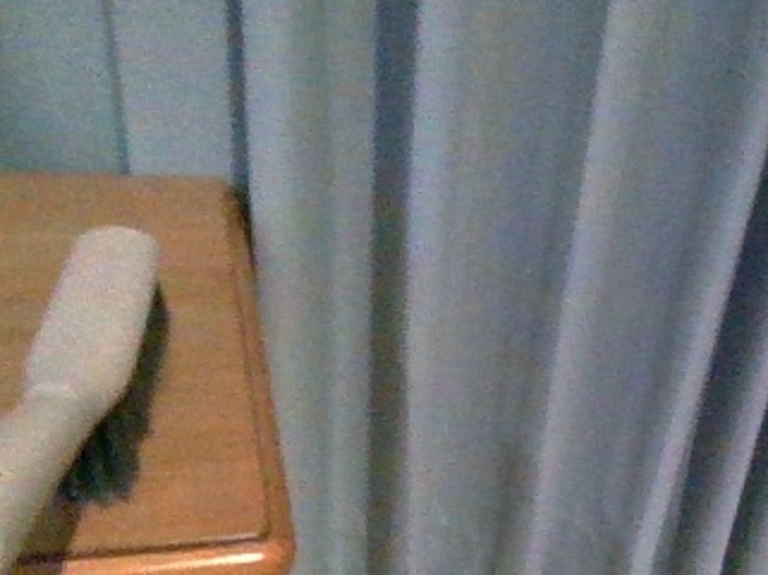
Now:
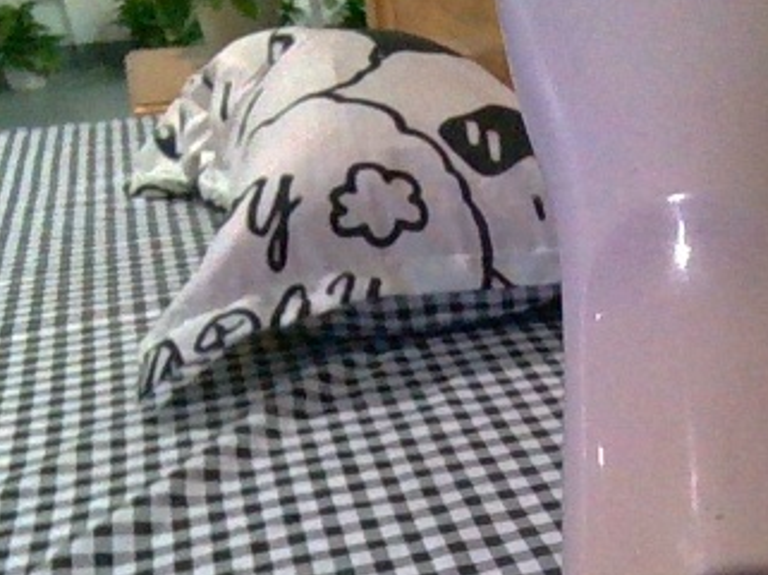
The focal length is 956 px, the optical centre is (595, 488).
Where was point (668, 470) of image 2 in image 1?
moved
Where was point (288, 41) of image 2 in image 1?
out of view
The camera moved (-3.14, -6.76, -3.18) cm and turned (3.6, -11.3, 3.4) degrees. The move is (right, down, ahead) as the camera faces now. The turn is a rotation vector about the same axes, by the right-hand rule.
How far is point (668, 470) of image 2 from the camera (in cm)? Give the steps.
In image 1: it moved, so can't triangulate
Estimated depth ≈ 7.4 cm
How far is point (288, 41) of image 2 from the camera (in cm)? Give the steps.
In image 1: out of view, so can't triangulate
Estimated depth ≈ 87.1 cm
